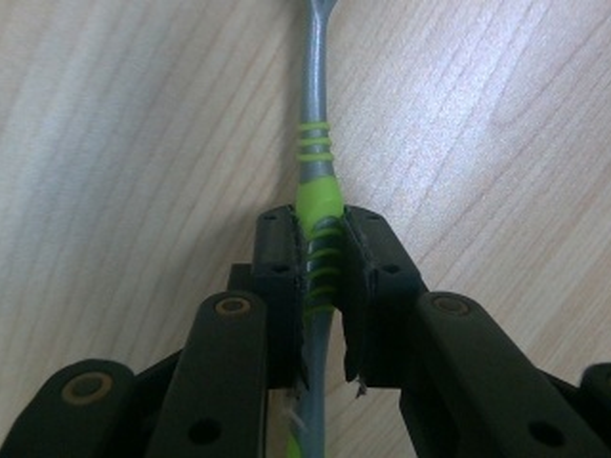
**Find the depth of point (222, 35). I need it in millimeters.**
The camera is separated from point (222, 35) by 100 millimeters.

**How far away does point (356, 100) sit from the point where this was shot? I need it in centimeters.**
The distance between the lens and point (356, 100) is 10.6 centimeters.

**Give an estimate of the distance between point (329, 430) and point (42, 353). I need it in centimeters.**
The 3D distance between point (329, 430) and point (42, 353) comes to 8.5 centimeters.

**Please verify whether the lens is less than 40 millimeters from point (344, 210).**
no

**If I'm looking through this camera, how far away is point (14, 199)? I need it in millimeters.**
The z-distance from the camera to point (14, 199) is 102 millimeters.

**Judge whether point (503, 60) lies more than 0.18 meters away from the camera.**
no

